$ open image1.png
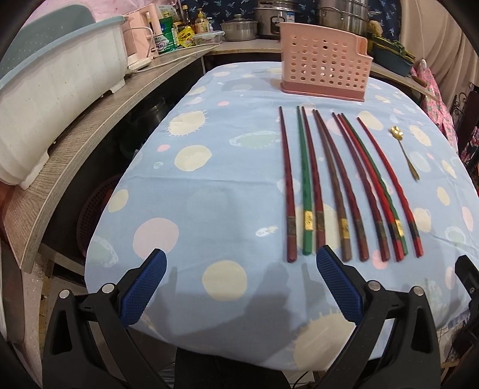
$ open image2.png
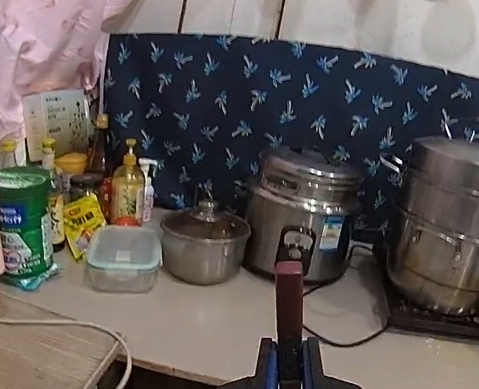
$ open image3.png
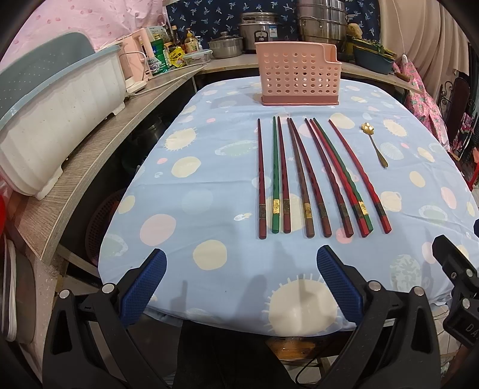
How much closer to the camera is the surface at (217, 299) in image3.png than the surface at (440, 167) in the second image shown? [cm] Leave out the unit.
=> 52.0
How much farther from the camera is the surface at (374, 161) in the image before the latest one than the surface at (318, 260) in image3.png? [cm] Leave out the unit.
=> 90.3
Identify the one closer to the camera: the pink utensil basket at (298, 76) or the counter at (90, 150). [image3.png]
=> counter
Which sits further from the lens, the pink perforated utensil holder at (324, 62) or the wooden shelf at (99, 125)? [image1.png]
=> pink perforated utensil holder
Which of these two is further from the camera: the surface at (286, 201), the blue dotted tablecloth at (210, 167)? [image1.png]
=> blue dotted tablecloth at (210, 167)
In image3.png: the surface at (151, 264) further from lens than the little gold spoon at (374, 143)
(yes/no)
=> No.
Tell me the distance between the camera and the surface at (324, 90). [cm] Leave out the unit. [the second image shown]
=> 99.2
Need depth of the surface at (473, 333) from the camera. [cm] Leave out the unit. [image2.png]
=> 67.9
